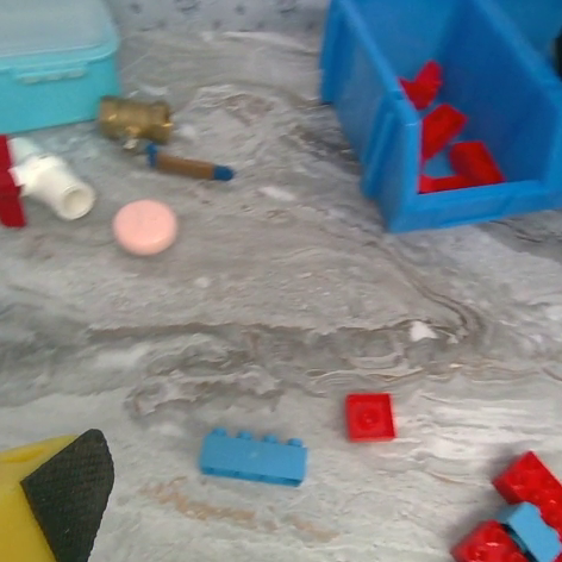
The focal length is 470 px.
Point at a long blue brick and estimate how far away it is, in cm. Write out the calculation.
Location: (251, 456)
Endpoints: (201, 449), (306, 464)
Apparent size = √((306 - 201)² + (464 - 449)²) = 106 px
Physical size ≈ 6.4 cm
Distance from the camera = focal length · physical size / apparent size = 470 · 6.4 / 106 = 28.4 cm
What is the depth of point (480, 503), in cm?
31.8
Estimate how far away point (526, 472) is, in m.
0.316
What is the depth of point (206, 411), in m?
0.320
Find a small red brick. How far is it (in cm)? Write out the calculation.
Location: (368, 417)
Endpoints: (368, 393), (371, 441)
Apparent size = √((371 - 368)² + (441 - 393)²) = 48 px
Physical size ≈ 3.2 cm
Distance from the camera = focal length · physical size / apparent size = 470 · 3.2 / 48 = 31.3 cm
